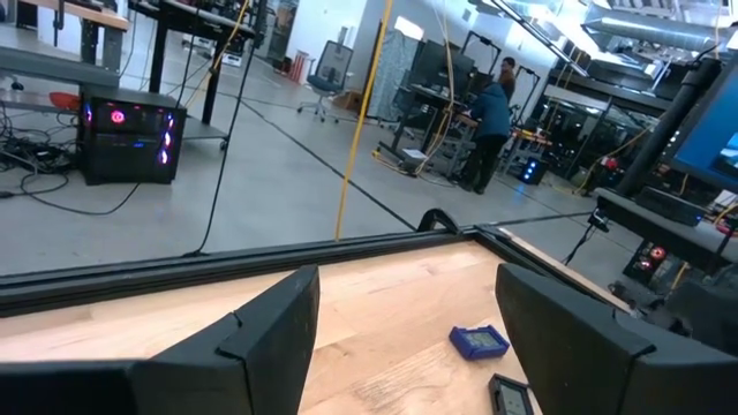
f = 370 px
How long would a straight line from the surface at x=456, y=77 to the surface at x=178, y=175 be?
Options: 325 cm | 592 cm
325 cm

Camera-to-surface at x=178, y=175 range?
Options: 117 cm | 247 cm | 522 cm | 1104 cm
247 cm

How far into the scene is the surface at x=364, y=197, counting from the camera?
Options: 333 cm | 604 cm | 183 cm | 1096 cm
333 cm

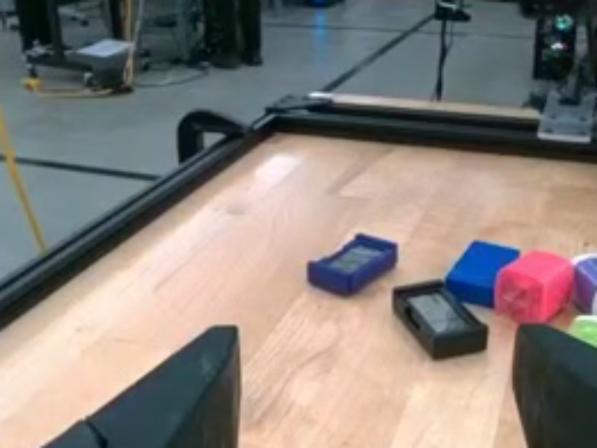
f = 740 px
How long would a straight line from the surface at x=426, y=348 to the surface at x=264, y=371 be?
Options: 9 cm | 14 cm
9 cm

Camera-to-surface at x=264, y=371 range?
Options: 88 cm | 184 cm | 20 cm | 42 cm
42 cm

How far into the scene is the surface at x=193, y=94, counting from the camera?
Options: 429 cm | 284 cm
429 cm

